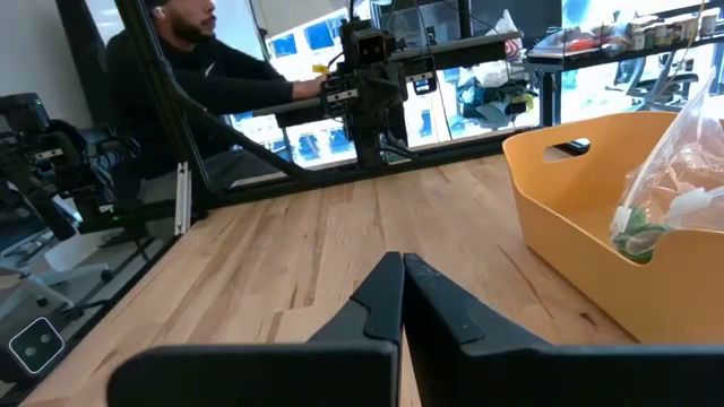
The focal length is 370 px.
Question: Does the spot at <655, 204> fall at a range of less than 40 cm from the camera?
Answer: yes

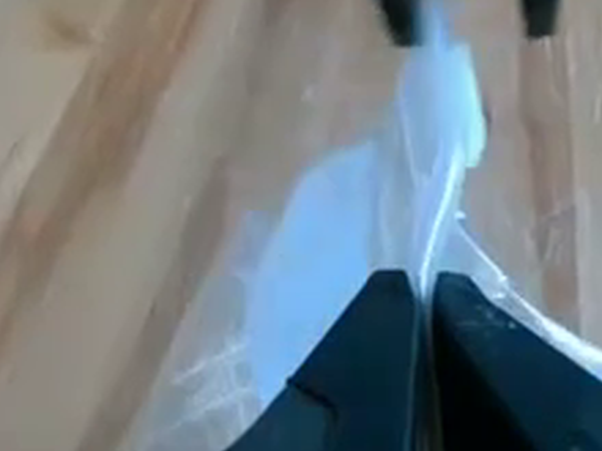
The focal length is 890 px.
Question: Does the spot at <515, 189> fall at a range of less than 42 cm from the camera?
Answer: yes

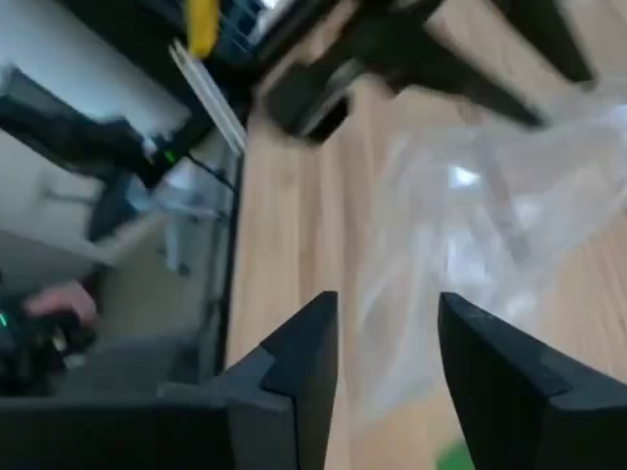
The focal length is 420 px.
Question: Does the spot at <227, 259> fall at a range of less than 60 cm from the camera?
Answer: yes

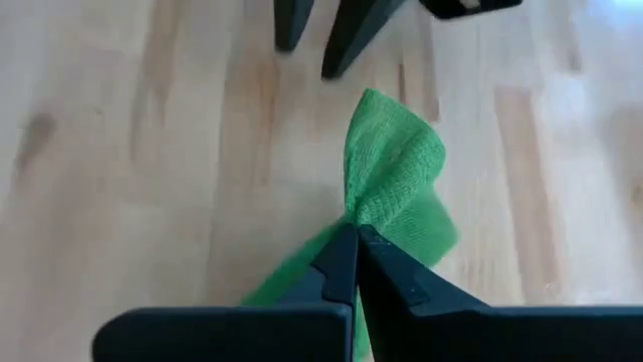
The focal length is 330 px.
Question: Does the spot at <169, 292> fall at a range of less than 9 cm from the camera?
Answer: no

